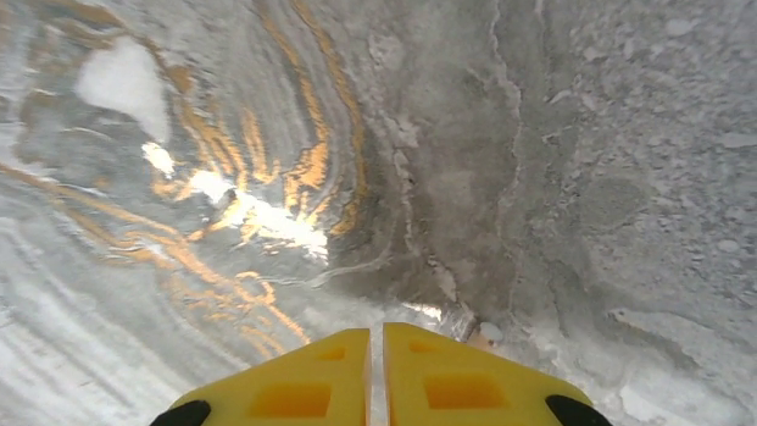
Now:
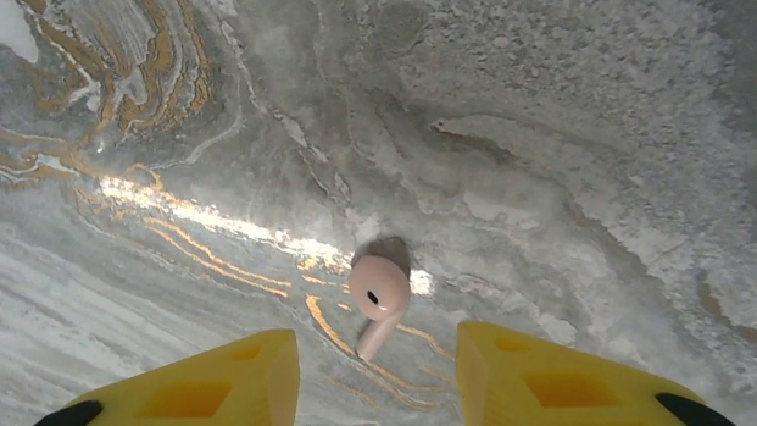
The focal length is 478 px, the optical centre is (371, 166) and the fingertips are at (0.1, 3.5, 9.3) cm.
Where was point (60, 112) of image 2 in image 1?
[176, 200]
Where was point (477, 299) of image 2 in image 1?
out of view
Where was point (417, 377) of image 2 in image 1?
out of view
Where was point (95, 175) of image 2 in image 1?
[200, 271]
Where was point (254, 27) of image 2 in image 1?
[433, 164]
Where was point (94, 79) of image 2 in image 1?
[225, 176]
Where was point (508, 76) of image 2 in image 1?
[723, 283]
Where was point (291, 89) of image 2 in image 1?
[457, 239]
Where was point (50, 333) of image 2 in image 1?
[106, 409]
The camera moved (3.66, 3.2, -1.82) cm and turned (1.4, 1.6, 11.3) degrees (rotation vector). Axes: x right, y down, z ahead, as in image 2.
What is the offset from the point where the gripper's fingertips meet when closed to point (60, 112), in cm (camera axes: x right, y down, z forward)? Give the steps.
Match in image 1: (176, 200)
Lens distortion: small
Corrected for the turn = (176, 200) rotated by (-1.4, -1.6, -11.3) degrees = (172, 252)
Shift in y = 252 − 112 = 140 px
Pixels from centre = 252 − 166 = 86 px
Depth = (focal length × move down − pixels from centre × move ahead) ÷ shift = (478 × 3.2 − 86 × (-1.82)) ÷ 140 = (1529.6 − (-156.52)) ÷ 140 = 1686.12 ÷ 140 = 12.0 cm
Right of the camera = (x − centre x) × depth ÷ focal length = (60 − 371) × 12.0 ÷ 478 = -7.8 cm
Down from the camera = (y − centre y) × depth ÷ focal length = (112 − 166) × 12.0 ÷ 478 = -1.4 cm
From the fingertips = (right, down, depth) − fingertips = (-7.8, -1.4, 12.0) − (0.1, 3.5, 9.3) = (-7.9, -4.9, 2.7) cm
If I closed now, would that point be between the fingertips? no
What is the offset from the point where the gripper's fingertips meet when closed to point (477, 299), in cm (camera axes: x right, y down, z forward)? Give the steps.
Match in image 1: out of view, so can't triangulate
Depth by eye ≈ 13.1 cm
Right of the camera = (x − centre x) × depth ÷ focal length = (477 − 371) × 13.1 ÷ 478 = 2.9 cm
Down from the camera = (y − centre y) × depth ÷ focal length = (299 − 166) × 13.1 ÷ 478 = 3.6 cm
From the fingertips = (right, down, depth) − fingertips = (2.9, 3.6, 13.1) − (0.1, 3.5, 9.3) = (2.8, 0.1, 3.8) cm
If I closed now, would that point be between the fingertips? no
